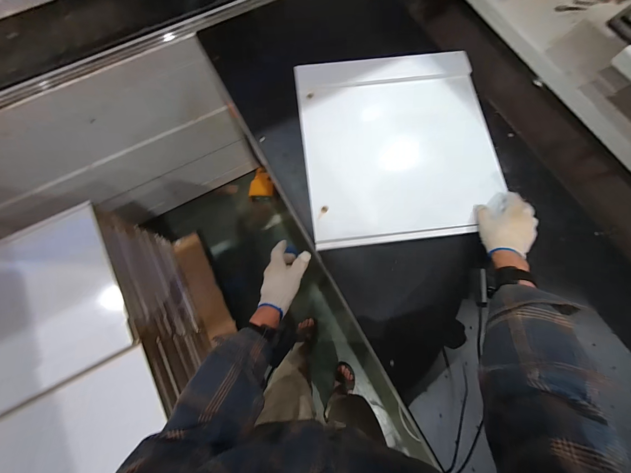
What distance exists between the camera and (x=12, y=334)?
2.839 ft

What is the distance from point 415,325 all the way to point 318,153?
45.3 centimetres

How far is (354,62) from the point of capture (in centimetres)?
73.2

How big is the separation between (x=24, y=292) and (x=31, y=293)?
0.057 feet

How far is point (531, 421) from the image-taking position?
0.295 m

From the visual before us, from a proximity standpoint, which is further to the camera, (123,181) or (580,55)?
(123,181)

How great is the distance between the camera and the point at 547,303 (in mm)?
401

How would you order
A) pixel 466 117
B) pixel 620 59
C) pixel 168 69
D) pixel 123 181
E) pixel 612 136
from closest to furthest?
pixel 620 59, pixel 612 136, pixel 466 117, pixel 168 69, pixel 123 181

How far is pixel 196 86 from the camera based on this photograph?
1041 millimetres

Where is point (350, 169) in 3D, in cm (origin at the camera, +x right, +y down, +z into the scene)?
(8.5, -16.2, 65.5)

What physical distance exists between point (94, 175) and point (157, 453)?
1241 mm

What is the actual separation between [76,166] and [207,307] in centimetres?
80.2

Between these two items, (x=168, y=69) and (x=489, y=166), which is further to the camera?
(x=168, y=69)

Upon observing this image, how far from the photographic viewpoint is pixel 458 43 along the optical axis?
950 millimetres

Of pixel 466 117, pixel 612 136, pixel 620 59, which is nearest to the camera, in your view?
pixel 620 59

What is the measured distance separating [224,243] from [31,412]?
99.6 cm

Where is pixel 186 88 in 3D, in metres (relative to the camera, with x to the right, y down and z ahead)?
(-0.495, -0.567, 1.035)

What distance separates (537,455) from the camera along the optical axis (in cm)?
26.8

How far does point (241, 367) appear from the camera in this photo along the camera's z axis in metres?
0.430

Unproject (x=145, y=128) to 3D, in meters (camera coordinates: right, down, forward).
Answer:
(-0.677, -0.430, 1.077)

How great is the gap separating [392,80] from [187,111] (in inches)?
32.94

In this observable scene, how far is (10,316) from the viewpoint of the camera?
2.803 feet

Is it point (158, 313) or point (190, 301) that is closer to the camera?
point (158, 313)
